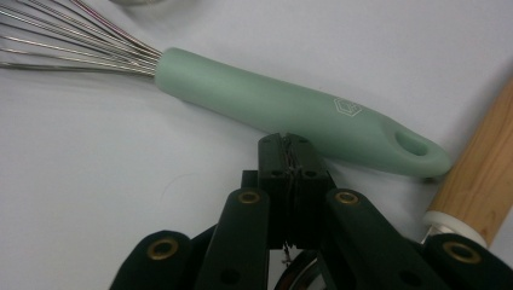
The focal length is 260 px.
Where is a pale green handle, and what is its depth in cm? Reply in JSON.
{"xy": [290, 109], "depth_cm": 9.4}
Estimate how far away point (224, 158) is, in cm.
12.5
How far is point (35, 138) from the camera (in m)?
0.14
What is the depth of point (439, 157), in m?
0.10
